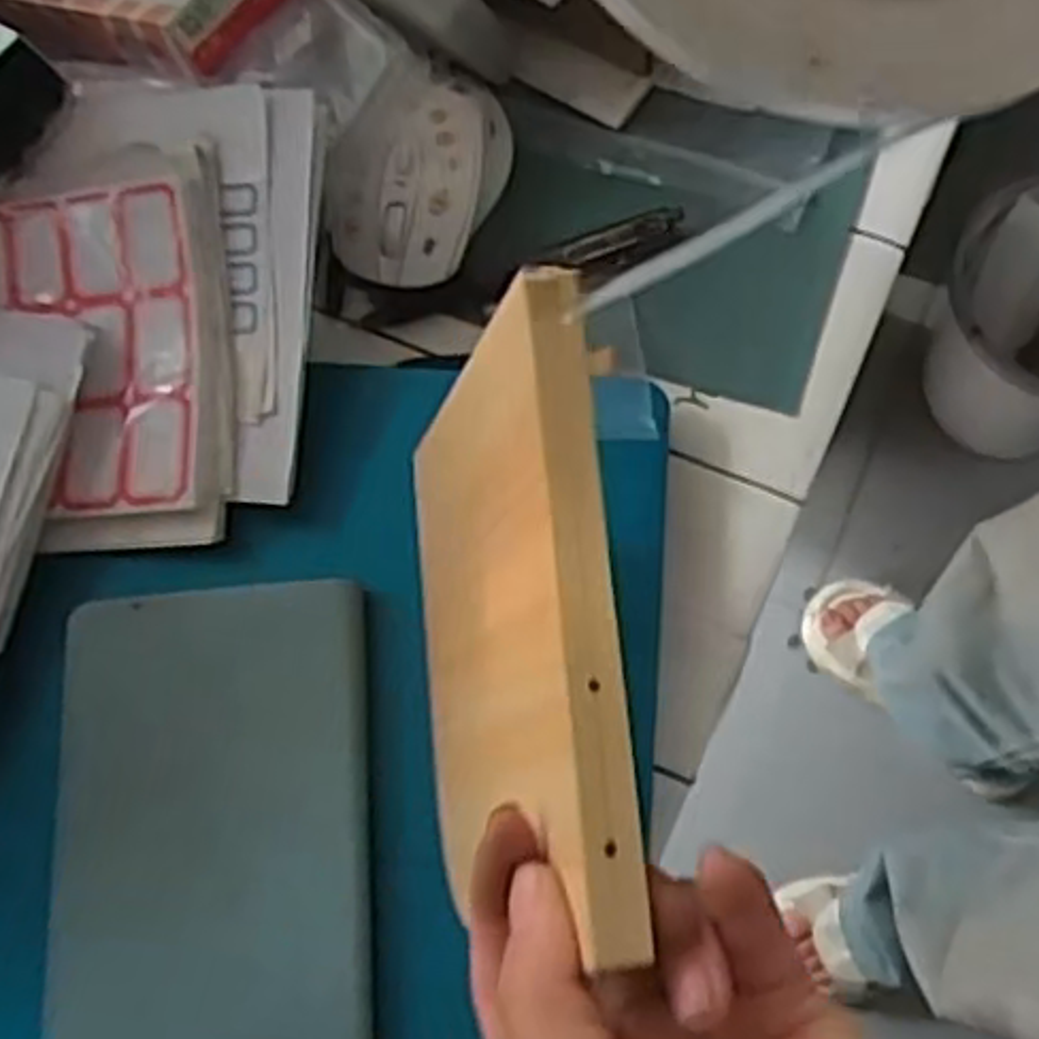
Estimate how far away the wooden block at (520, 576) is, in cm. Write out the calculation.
Endpoints: (520, 271), (595, 973)
Actual span ≈ 18.2 cm
Apparent span = √((595 - 520)² + (973 - 271)²) = 706 px
Focal length ≈ 1270 px
Distance from the camera = focal length · actual span / apparent span = 1270 · 18.2 / 706 = 32.7 cm
